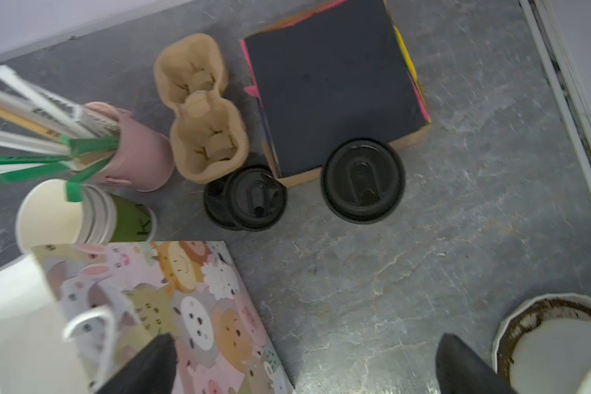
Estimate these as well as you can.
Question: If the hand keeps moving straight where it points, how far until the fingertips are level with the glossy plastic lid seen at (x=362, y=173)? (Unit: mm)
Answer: 229

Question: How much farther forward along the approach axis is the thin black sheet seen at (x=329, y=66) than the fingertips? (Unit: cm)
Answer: 37.7

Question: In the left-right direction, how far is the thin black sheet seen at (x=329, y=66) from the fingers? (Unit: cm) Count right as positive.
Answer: 3.3

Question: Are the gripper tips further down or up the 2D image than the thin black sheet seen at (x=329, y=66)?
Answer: down

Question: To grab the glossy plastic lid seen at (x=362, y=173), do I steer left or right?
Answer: right

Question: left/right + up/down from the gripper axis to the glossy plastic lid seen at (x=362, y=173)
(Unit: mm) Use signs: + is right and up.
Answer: (61, -49)

